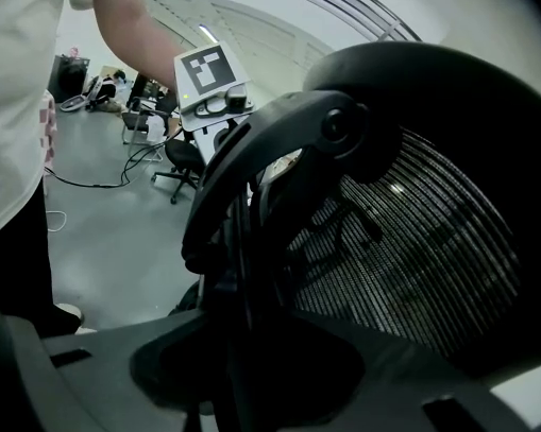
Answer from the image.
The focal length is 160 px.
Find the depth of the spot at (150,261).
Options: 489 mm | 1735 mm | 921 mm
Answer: 921 mm
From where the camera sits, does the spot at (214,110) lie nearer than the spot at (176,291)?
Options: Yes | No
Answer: Yes
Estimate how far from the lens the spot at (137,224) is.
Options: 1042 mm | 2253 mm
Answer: 1042 mm
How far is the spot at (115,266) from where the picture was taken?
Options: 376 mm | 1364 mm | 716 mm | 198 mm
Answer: 716 mm
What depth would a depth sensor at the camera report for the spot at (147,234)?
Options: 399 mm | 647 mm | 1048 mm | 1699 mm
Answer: 1048 mm
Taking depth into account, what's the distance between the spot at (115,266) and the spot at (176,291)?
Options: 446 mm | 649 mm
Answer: 446 mm
